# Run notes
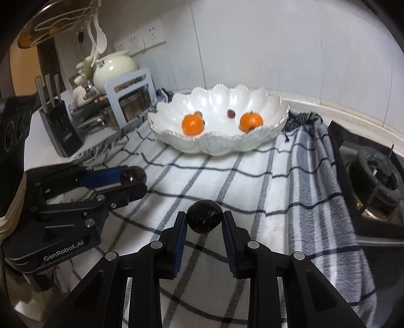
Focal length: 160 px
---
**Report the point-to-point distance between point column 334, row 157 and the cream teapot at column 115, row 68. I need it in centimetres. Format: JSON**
{"estimate_cm": 56.3}

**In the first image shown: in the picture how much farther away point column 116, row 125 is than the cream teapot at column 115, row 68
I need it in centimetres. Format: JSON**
{"estimate_cm": 10.5}

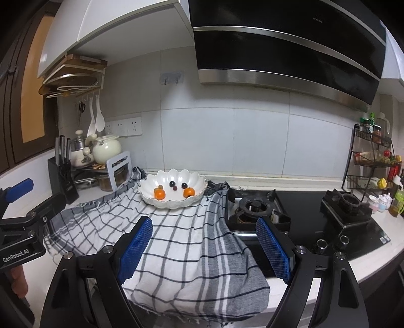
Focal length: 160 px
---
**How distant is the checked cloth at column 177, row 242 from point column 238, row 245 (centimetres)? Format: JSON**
{"estimate_cm": 17.0}

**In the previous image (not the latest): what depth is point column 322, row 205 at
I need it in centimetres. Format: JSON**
{"estimate_cm": 13.8}

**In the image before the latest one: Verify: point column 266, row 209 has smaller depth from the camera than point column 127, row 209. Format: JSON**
{"estimate": true}

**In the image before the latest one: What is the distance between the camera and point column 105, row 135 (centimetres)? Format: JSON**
{"estimate_cm": 45.8}

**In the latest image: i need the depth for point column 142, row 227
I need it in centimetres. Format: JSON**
{"estimate_cm": 10.0}

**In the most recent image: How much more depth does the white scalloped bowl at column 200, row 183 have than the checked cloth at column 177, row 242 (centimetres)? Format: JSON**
{"estimate_cm": 26.7}

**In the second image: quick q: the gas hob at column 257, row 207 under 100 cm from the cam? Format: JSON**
{"estimate": true}

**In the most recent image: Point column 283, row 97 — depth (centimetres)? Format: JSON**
{"estimate_cm": 56.1}

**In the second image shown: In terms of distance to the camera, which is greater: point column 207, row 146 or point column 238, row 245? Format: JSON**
{"estimate": "point column 207, row 146"}

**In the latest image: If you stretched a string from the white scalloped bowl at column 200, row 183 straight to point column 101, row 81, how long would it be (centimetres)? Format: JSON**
{"estimate_cm": 69.8}

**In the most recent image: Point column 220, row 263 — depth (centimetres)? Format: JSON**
{"estimate_cm": 32.5}

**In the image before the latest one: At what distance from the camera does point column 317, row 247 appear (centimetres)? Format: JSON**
{"estimate_cm": 11.5}

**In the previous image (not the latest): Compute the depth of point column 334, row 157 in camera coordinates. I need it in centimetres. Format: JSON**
{"estimate_cm": 16.1}

